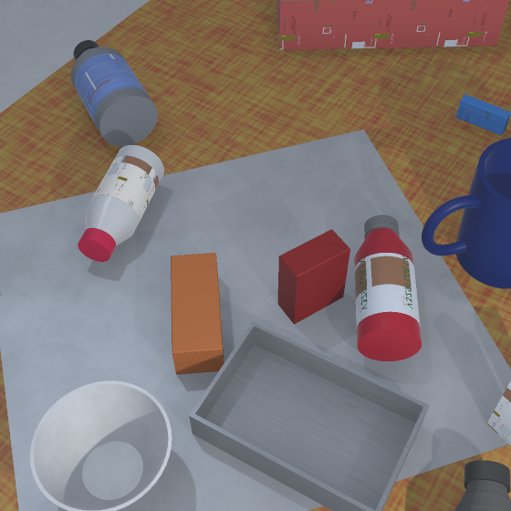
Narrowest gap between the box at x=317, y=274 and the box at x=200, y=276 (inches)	1.9
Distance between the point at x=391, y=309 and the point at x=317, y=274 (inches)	2.5
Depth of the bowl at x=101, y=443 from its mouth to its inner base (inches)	1.8
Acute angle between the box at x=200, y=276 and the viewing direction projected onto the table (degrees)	4
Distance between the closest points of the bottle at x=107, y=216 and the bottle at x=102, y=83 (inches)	1.5
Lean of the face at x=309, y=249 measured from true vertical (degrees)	90
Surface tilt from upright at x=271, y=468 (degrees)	0
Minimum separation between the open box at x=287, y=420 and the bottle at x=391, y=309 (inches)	1.0
